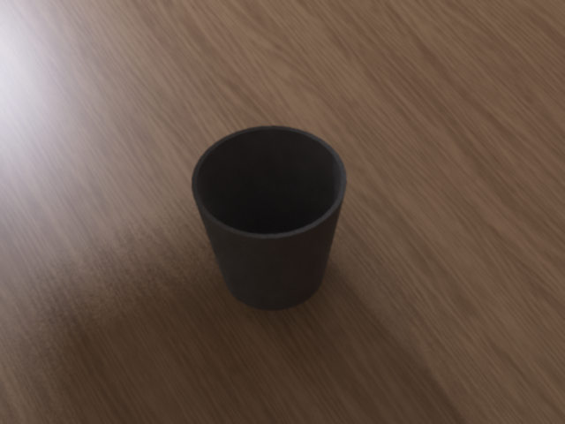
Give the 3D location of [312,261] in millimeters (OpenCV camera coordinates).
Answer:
(17, 29, 824)

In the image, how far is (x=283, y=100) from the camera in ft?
3.226

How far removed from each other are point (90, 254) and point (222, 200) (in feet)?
0.321

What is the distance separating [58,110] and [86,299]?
0.569 ft

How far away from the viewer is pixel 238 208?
0.874 m

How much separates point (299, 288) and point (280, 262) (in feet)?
0.125

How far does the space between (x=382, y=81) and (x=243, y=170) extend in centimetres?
17.7

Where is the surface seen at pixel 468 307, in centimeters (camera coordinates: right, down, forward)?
(11.4, 5.9, 85.4)

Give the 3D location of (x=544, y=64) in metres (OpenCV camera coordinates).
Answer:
(0.187, -0.105, 1.000)

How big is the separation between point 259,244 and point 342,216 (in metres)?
0.127

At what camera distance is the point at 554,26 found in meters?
1.029

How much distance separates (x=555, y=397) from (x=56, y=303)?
308 mm

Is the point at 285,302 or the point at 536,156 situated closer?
the point at 285,302

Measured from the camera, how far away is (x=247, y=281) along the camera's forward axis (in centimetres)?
83.3

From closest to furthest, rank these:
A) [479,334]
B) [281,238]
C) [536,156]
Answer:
[281,238] < [479,334] < [536,156]

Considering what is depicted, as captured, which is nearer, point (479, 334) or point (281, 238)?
point (281, 238)

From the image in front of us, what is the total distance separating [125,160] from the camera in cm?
94.8

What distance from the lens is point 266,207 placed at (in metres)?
0.882

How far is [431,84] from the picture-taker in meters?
0.990

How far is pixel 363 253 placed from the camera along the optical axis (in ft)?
2.906

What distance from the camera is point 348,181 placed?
92.9 centimetres

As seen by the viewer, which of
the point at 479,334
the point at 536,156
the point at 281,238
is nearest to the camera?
the point at 281,238
